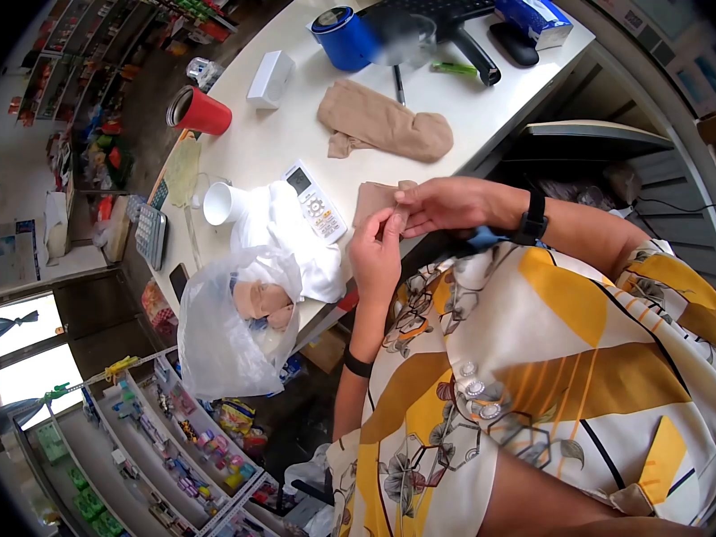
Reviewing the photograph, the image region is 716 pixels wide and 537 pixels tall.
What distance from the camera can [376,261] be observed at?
34.8 cm

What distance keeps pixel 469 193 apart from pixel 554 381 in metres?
0.248

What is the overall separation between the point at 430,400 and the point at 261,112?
58.4 cm

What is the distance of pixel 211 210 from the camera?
43.9cm

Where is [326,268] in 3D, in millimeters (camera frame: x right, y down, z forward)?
(-50, 0, 436)

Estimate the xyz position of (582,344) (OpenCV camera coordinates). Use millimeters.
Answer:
(161, 54, 145)

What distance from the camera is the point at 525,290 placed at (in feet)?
0.688

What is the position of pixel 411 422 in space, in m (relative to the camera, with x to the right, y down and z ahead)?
(0.045, 0.133, 0.210)

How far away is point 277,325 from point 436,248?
1.184 m

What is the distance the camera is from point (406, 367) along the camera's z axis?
0.266 meters

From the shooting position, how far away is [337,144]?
43.8cm

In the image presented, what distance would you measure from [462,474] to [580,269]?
0.679 feet

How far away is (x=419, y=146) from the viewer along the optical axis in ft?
1.297

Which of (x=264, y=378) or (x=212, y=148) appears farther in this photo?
(x=212, y=148)

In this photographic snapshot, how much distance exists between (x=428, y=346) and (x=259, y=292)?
0.315m

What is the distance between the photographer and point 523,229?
29.6cm

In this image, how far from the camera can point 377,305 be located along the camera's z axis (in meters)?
0.359

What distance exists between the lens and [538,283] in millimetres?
201

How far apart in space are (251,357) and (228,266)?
0.588 feet
